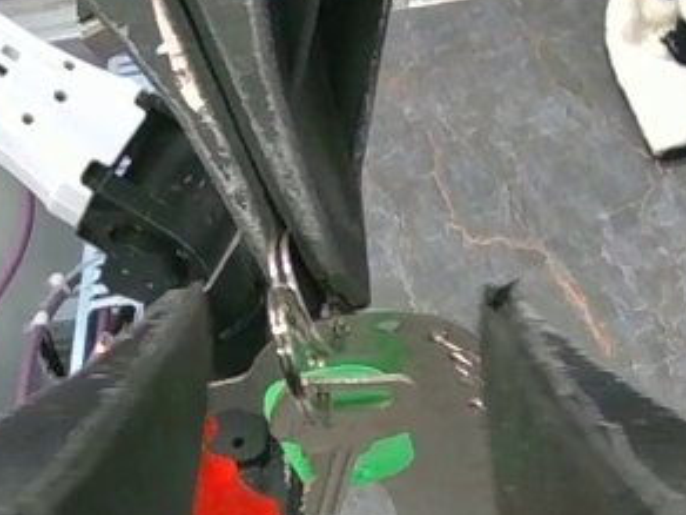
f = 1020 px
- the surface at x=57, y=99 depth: 46.1 cm
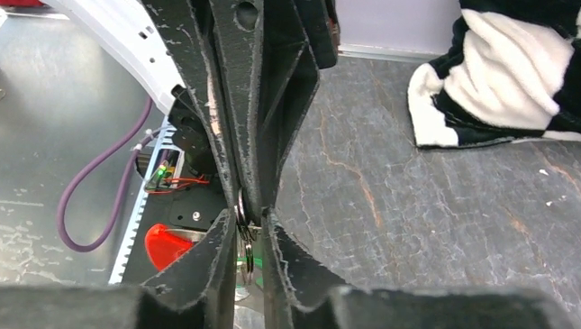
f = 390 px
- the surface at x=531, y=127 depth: 52.4 cm
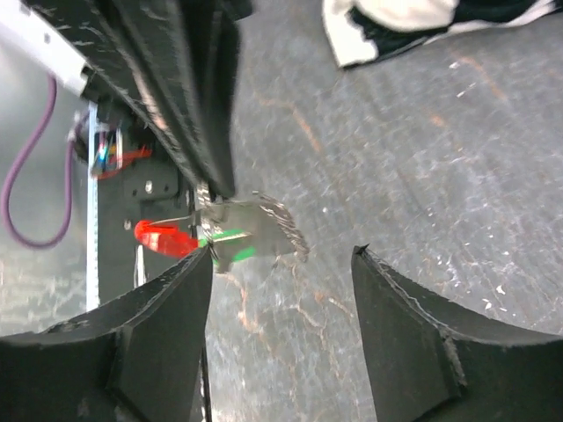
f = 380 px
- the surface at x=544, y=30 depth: 55.0 cm
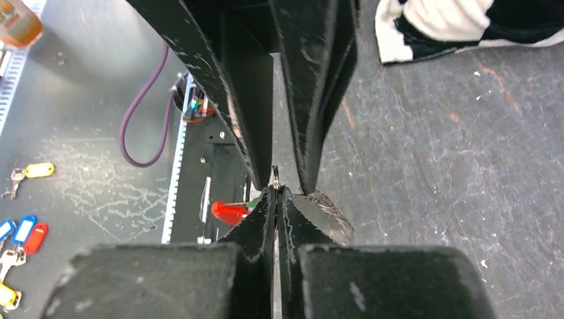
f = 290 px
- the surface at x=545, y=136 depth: 45.4 cm
